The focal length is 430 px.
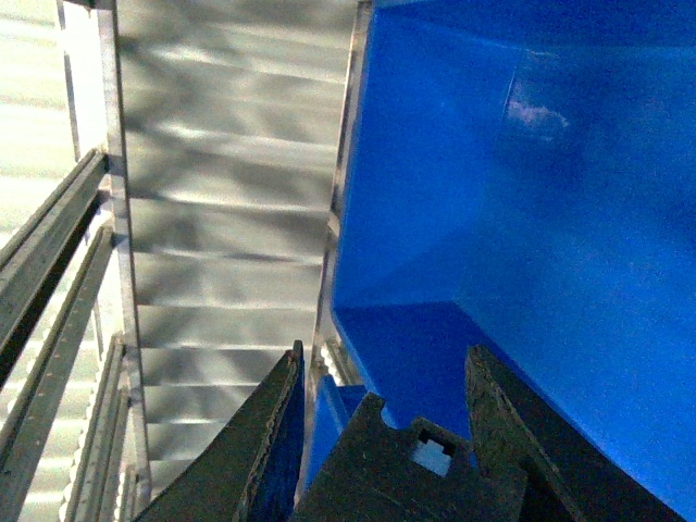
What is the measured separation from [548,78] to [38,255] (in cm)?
52.8

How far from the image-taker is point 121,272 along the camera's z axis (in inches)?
35.53

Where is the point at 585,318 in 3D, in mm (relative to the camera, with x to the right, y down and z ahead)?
(186, 40, 336)

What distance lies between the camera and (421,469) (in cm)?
6.8

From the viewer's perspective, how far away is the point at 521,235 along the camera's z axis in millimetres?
404

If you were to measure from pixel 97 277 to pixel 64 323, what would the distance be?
157 mm

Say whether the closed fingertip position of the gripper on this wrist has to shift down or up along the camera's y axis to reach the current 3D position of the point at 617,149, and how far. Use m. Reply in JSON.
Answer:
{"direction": "up", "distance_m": 0.107}

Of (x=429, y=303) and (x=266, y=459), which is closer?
(x=266, y=459)

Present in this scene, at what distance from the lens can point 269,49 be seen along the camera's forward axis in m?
0.819

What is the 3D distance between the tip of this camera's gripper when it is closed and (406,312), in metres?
0.384

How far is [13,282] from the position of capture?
1.273 feet

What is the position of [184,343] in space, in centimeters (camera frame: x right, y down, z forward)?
(-40.5, 19.0, 107.0)

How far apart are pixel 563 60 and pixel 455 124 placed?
101mm

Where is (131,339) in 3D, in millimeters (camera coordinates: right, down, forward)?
(-496, 168, 985)

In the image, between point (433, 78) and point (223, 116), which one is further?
point (223, 116)

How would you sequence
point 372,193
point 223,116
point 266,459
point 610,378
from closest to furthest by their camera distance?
point 266,459
point 610,378
point 372,193
point 223,116

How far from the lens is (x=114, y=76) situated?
0.741 meters

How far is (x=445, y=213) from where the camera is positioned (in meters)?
0.450

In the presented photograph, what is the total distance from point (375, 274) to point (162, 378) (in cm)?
85.3

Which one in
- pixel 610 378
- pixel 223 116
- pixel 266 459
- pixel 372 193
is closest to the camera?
pixel 266 459

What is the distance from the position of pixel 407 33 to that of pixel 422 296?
10.53 inches

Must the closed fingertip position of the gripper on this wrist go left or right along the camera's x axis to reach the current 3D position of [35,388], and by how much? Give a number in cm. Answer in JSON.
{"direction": "left", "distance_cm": 34.7}

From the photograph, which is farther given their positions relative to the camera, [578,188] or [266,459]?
[578,188]

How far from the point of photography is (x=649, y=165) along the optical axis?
0.288 meters

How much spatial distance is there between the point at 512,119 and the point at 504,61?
5.2 centimetres

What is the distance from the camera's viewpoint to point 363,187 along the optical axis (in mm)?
417

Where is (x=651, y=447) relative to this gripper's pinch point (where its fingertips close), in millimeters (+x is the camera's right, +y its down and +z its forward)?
(193, 97, 183)
